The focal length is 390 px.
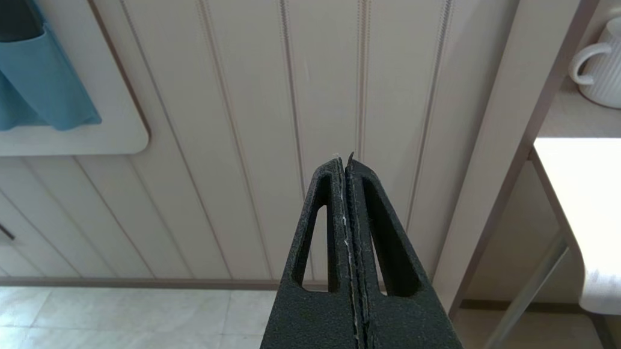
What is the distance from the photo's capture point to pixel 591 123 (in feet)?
1.634

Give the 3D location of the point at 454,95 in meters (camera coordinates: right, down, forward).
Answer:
(0.234, -0.128, 0.644)

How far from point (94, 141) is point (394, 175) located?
1.855 ft

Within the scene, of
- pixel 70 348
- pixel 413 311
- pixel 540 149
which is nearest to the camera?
pixel 413 311

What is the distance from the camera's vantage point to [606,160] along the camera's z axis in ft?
1.485

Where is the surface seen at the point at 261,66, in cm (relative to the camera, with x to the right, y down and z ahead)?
(-7.7, -16.8, 62.1)

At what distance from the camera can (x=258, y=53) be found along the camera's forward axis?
606 mm

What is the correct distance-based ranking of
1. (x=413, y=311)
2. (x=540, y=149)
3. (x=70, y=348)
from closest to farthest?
(x=413, y=311)
(x=540, y=149)
(x=70, y=348)

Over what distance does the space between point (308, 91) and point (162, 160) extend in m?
0.325

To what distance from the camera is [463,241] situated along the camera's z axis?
73.2 centimetres

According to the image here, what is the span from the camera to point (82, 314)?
1.060 metres

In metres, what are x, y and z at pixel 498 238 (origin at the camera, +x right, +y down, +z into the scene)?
(0.420, 0.144, 0.875)

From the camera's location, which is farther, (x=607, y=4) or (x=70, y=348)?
(x=70, y=348)

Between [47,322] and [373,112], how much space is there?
41.47 inches

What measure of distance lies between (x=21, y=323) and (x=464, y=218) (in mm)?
1195

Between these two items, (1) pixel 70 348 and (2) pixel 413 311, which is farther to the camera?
(1) pixel 70 348

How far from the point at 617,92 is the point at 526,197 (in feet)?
0.990

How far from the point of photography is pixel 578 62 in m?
0.505

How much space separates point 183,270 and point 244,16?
0.718 meters

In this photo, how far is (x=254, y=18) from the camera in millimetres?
569

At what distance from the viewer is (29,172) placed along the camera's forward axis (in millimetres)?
800

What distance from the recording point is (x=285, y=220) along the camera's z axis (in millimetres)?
885

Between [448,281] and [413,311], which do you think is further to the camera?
[448,281]
